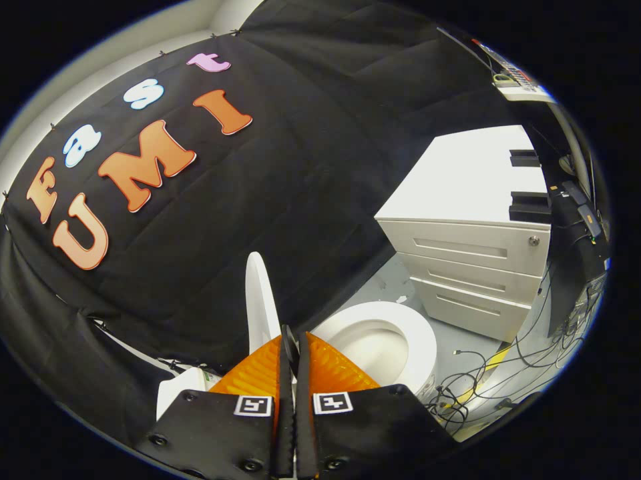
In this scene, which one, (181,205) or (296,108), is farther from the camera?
(296,108)

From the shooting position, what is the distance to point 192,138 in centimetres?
72.7

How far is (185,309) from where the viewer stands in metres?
0.86

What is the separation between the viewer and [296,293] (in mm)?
1141

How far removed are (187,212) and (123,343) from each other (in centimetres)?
93.9

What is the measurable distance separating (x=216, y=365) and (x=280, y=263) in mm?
916

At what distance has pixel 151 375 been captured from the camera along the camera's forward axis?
686mm

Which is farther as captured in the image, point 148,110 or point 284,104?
point 284,104

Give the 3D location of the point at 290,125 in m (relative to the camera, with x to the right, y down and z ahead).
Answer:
(-0.125, -0.646, 0.923)

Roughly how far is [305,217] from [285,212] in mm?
107

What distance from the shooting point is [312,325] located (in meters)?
1.28

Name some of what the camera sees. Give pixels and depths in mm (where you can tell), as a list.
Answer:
- white drawer cabinet [473,266]
- white cistern [176,386]: 371 mm
- white toilet lid [260,301]

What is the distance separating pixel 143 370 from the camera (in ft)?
2.17

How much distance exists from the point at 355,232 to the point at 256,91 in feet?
3.37

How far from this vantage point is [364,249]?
1.30 meters

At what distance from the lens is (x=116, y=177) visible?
0.58 meters

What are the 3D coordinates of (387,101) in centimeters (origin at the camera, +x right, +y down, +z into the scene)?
(36.7, -79.9, 85.3)

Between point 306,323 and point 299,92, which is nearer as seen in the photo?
point 299,92
